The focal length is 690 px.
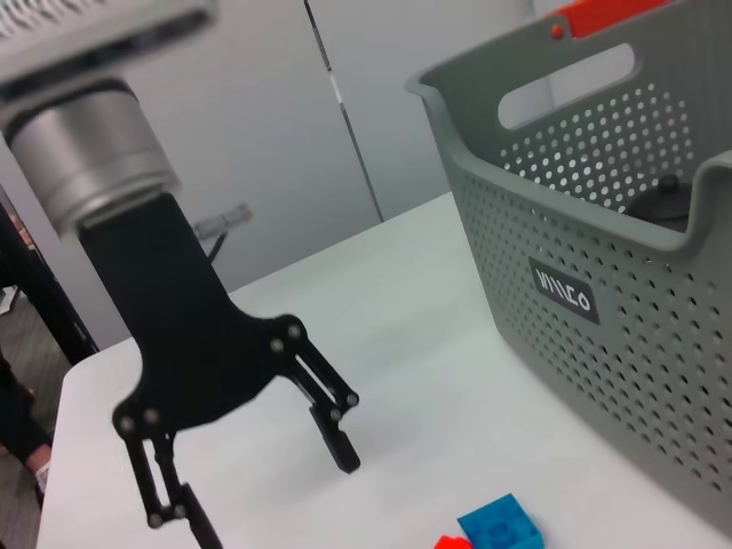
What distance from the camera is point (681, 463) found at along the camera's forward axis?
0.303 meters

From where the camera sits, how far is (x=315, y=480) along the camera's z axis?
16.80 inches

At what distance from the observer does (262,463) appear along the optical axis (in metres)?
0.459

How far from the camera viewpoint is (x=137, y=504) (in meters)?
0.466

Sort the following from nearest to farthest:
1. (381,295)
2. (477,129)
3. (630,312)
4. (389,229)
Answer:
(630,312) → (477,129) → (381,295) → (389,229)

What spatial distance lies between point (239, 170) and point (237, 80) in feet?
0.331

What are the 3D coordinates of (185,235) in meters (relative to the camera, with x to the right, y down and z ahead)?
(-0.081, -0.019, 0.301)

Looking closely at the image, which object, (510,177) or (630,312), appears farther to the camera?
(510,177)

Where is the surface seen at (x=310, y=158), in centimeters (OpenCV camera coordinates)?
(-7.3, -14.1, 81.6)

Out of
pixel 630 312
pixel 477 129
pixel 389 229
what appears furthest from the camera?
pixel 389 229

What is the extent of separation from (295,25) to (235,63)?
78 mm

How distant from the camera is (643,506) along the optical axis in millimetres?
333

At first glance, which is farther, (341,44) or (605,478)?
(341,44)

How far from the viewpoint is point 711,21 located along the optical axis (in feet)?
1.581

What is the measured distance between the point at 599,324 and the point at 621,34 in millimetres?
264

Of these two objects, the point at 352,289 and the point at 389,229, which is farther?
the point at 389,229

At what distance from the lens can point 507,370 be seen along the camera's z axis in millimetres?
457

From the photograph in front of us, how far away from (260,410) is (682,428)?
312 millimetres

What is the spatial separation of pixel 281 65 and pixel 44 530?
1.698 ft

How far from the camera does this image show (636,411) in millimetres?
318

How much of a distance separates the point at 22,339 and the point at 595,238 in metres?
2.530

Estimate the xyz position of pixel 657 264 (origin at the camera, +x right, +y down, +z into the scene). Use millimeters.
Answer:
(103, -5, 252)

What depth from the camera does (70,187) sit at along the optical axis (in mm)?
280
